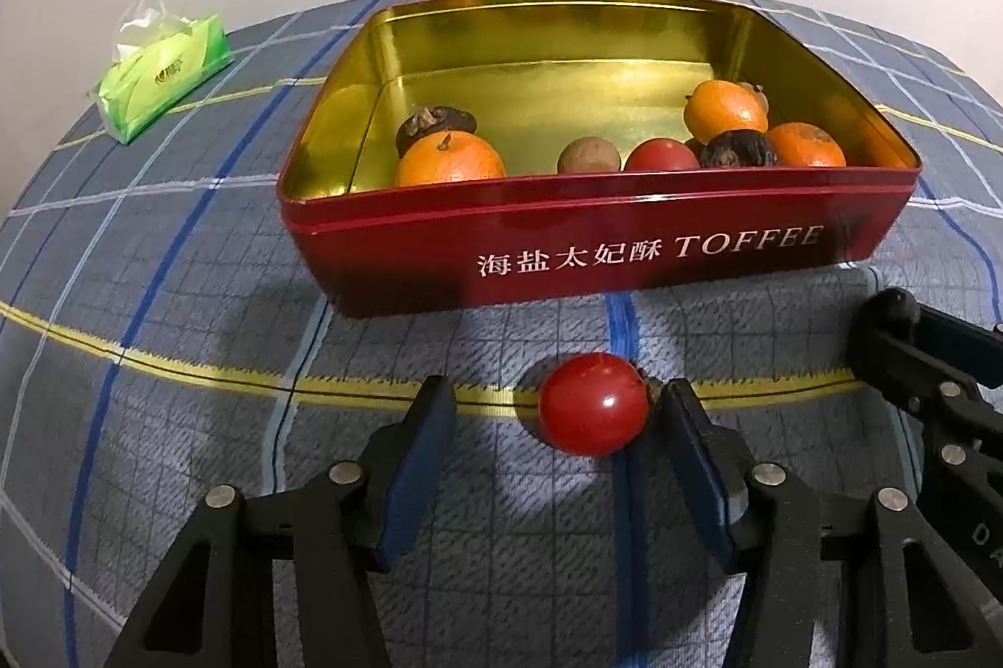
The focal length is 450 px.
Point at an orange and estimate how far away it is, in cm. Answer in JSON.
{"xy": [446, 156], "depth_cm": 14.6}
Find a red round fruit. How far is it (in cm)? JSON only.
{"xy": [591, 401], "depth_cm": 10.4}
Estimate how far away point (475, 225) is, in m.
0.119
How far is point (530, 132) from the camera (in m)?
0.212
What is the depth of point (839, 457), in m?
0.111
